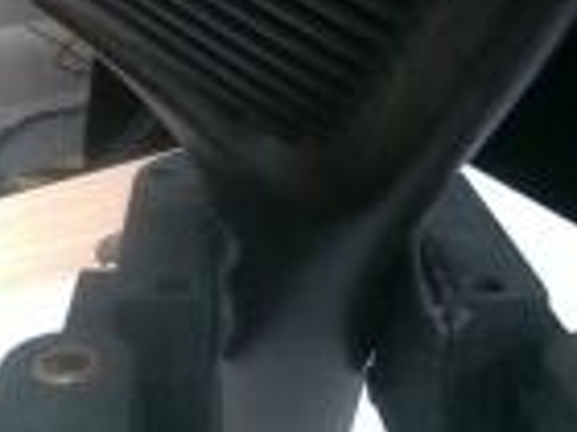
Hey, which is nearer the camera, pixel (x=10, y=129) or pixel (x=216, y=39)? Answer in a sentence.
Answer:
Depth-wise, of pixel (x=10, y=129) and pixel (x=216, y=39), the nearer is pixel (x=216, y=39).
depth from camera for pixel (x=434, y=232)
Answer in a sentence.
Answer:
The range from the camera to pixel (x=434, y=232) is 92 millimetres.
Let me check the distance from pixel (x=232, y=257) to pixel (x=88, y=302). Answer in a sentence.
Answer:
The 3D distance between pixel (x=232, y=257) and pixel (x=88, y=302) comes to 16 millimetres.
Where along the depth axis is pixel (x=241, y=240), counting from the camera? Answer in a sentence.
Answer:
Seen from the camera, pixel (x=241, y=240) lies at a depth of 91 millimetres.
camera to pixel (x=88, y=302) distance pls
Answer in a sentence.
Answer:
The distance from the camera to pixel (x=88, y=302) is 84 millimetres.
camera to pixel (x=183, y=343) distance pls
Answer in a sentence.
Answer:
In camera coordinates, pixel (x=183, y=343) has a depth of 79 millimetres.
What's the z-distance of pixel (x=232, y=257) from the camera? Answer in a sentence.
Answer:
From the viewpoint of this photo, pixel (x=232, y=257) is 92 millimetres away.
dist pixel (x=216, y=39) to pixel (x=183, y=343)? Answer in a sentence.
Answer:
A straight line from pixel (x=216, y=39) to pixel (x=183, y=343) would be 27 millimetres long.
